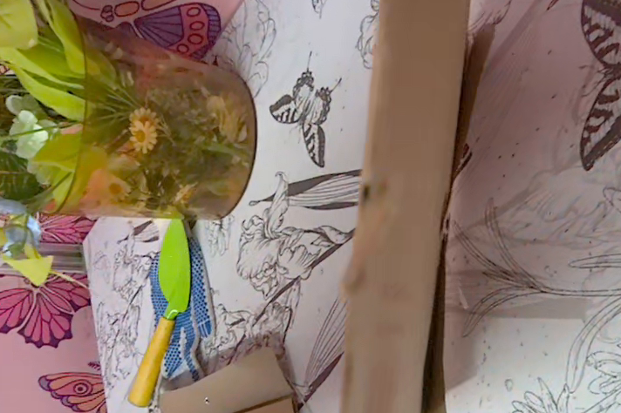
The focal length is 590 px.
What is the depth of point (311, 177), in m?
0.499
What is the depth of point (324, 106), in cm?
48.7
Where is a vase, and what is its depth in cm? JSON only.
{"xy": [166, 159], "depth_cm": 51.1}
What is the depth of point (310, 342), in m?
0.500
